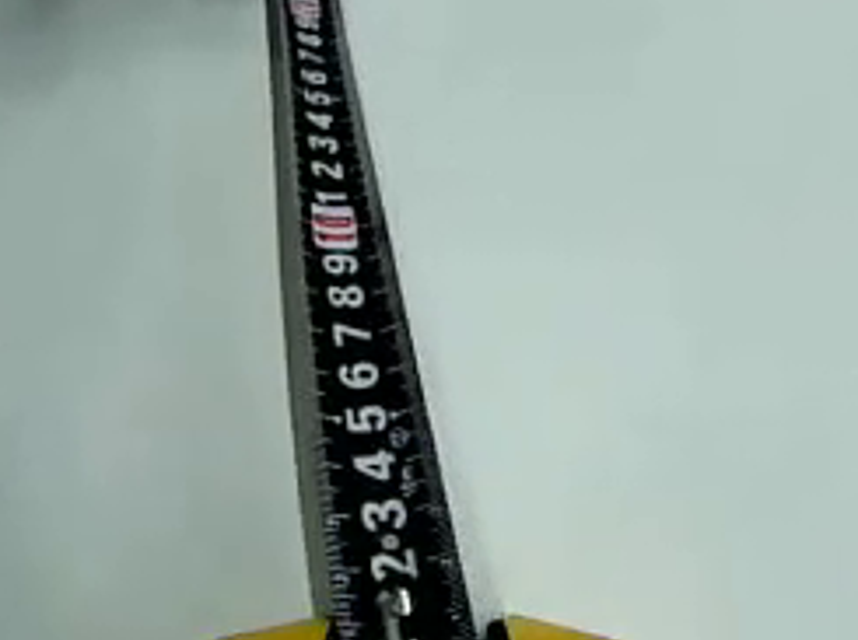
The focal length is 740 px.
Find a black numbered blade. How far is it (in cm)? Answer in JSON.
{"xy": [383, 540], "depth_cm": 12.3}
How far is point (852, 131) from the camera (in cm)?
21.8
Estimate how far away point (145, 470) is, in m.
0.145
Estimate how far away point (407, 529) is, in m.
0.125
